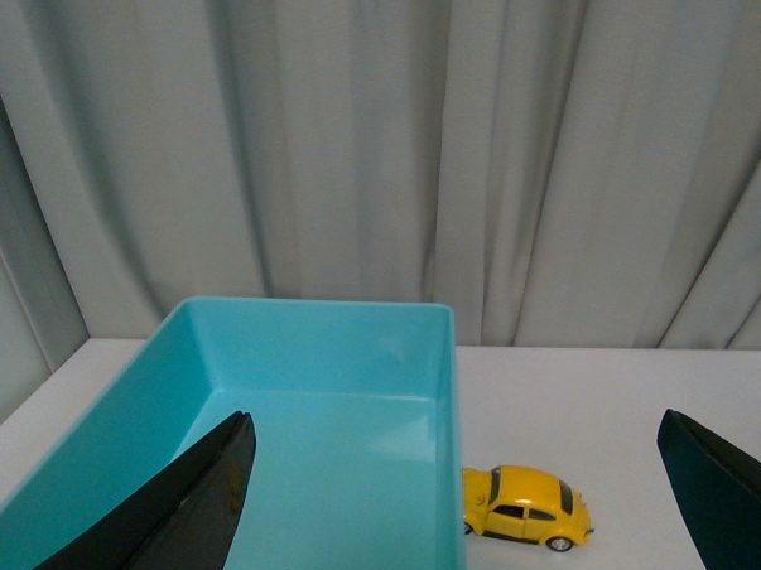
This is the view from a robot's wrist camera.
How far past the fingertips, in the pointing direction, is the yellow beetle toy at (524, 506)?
149 millimeters

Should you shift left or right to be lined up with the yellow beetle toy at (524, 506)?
right

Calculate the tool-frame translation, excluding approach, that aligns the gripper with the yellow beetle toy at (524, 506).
73 millimeters to the right, then 215 millimeters down

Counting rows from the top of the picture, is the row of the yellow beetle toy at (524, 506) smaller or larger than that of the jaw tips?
larger

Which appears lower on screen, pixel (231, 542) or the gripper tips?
pixel (231, 542)

